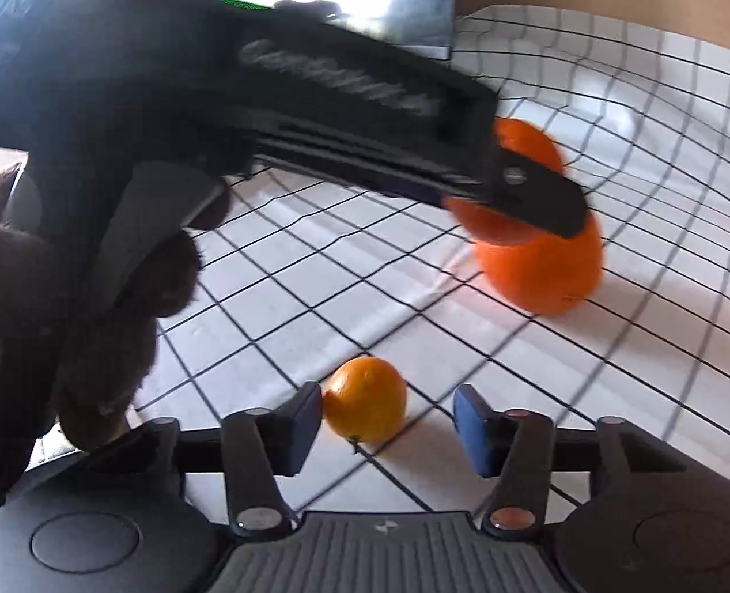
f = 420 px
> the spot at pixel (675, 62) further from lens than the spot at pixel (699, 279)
yep
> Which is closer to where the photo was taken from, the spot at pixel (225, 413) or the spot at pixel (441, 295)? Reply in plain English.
The spot at pixel (225, 413), I think.
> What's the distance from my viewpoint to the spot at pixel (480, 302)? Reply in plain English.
About 239 millimeters.
